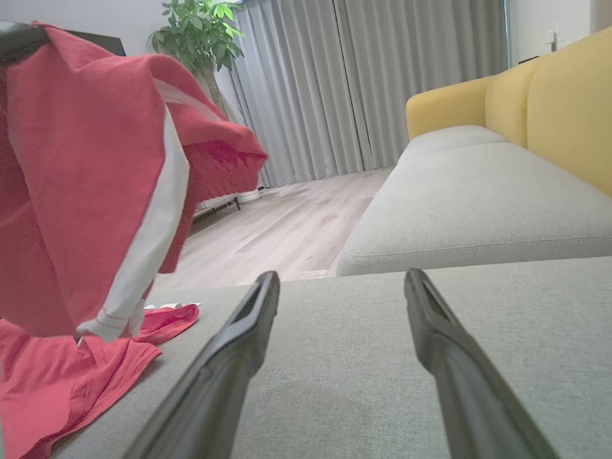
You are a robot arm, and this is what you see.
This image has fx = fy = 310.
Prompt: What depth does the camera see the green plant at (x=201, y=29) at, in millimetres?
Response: 3025 mm

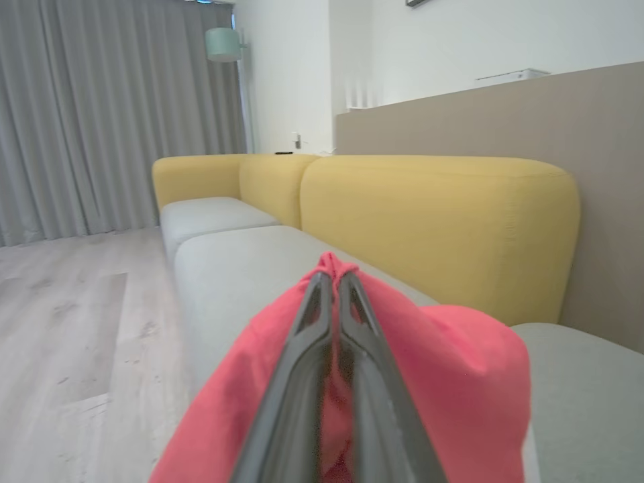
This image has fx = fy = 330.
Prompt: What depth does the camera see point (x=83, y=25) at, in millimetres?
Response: 2721 mm

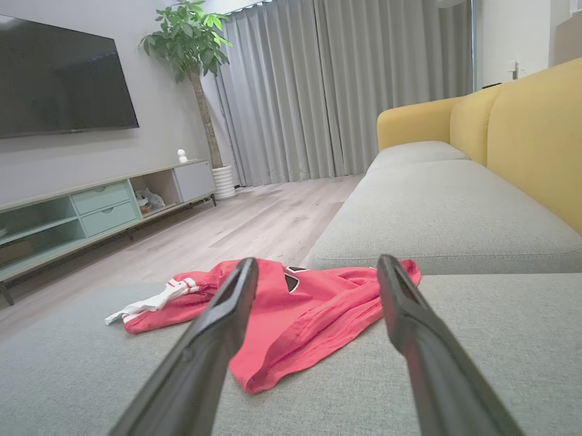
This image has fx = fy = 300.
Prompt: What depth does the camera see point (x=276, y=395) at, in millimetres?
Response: 243 mm

